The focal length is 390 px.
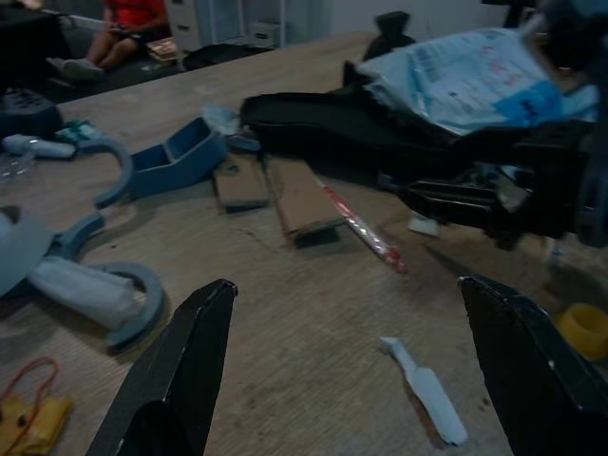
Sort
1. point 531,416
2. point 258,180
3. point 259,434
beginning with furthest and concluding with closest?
point 258,180, point 259,434, point 531,416

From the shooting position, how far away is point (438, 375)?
0.203 meters

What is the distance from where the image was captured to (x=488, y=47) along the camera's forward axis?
0.364 meters

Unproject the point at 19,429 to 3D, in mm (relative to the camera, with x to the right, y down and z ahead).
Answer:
(-136, 94, 182)

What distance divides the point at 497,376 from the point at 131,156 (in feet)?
1.064

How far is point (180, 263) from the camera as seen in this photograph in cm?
26.7

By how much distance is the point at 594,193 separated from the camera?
0.625 feet

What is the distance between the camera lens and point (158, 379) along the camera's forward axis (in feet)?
0.220

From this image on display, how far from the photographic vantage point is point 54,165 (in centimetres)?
36.0

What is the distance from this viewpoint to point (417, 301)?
24.0cm

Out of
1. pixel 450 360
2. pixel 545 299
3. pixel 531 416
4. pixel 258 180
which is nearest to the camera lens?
pixel 531 416

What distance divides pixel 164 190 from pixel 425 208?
0.212m

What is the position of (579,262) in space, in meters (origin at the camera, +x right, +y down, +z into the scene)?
(0.188, 0.022, 0.264)

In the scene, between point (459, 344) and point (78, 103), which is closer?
point (459, 344)

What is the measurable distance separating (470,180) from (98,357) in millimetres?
269

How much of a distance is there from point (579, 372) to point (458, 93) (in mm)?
315

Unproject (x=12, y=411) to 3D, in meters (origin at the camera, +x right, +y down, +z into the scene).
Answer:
(-0.145, 0.089, 0.189)

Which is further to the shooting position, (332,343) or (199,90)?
(199,90)

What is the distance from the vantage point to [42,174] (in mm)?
350

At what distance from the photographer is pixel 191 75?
528mm

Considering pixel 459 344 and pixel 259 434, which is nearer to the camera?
pixel 259 434

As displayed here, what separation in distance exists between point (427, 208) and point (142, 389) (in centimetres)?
22.7

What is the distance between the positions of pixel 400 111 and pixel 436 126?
0.138 feet
